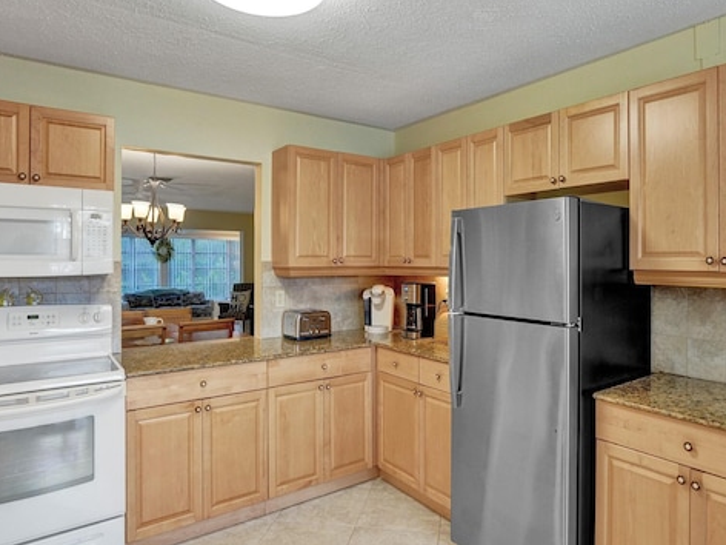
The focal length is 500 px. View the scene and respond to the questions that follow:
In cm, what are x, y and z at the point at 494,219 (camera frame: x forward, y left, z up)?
(218, -59, 23)

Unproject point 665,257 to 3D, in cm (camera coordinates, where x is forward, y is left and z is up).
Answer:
(192, -122, 6)

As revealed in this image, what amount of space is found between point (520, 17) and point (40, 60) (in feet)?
7.92

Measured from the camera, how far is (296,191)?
3.30 metres

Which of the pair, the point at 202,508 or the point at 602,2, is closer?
the point at 602,2

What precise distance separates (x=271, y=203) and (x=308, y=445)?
1586 millimetres

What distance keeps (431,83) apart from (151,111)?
1655 millimetres

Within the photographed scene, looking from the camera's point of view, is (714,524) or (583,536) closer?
(714,524)

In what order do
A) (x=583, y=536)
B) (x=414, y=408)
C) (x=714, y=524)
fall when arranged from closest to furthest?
(x=714, y=524) → (x=583, y=536) → (x=414, y=408)

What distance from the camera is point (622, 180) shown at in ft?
6.91

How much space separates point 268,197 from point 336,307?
3.03 ft

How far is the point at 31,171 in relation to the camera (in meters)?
2.49

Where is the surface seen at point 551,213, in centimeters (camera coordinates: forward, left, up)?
(191, -74, 23)

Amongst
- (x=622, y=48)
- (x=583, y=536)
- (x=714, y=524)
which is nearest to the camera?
(x=714, y=524)

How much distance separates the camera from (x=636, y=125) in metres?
2.02

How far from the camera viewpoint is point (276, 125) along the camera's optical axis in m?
3.52

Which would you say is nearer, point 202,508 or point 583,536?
point 583,536

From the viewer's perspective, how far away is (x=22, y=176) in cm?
247

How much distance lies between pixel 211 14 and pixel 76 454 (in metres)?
1.97

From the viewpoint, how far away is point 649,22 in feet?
6.88

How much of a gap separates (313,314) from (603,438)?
1.98 m

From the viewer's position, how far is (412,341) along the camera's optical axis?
3.22 metres

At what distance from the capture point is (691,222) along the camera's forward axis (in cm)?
183
